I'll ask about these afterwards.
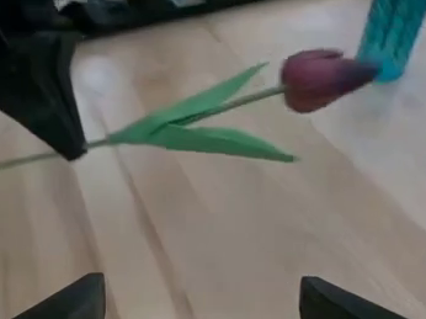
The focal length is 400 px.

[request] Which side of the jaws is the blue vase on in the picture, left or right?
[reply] right
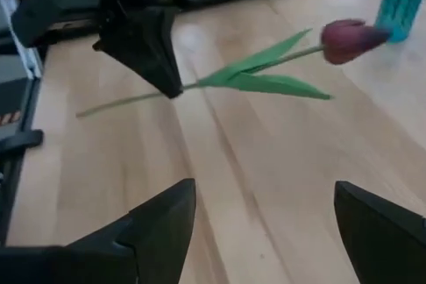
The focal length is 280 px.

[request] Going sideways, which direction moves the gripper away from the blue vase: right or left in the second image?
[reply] left
